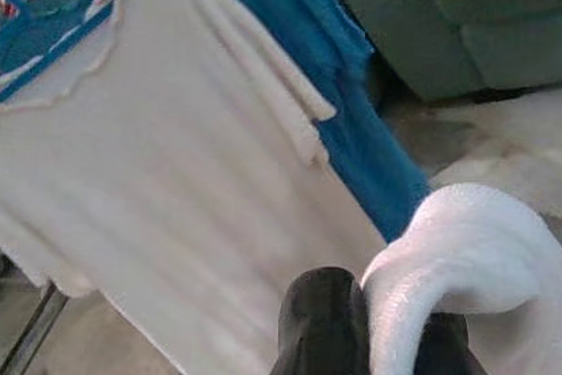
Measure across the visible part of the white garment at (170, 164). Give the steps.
Actual span: about 40.8 cm
Opposite edges: (53, 280), (284, 53)
Span in the image = sqrt((284 - 53)^2 + (280 - 53)^2) = 324 px
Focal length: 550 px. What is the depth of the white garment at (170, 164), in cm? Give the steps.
Distance from the camera = focal length * actual span / span in the image = 550 * 40.8 / 324 = 69.3 cm
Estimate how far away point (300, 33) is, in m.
0.665
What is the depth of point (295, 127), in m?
0.703
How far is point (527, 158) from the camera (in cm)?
104.7
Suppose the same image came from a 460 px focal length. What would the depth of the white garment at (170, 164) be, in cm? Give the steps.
Distance from the camera = focal length * actual span / span in the image = 460 * 40.8 / 324 = 57.9 cm
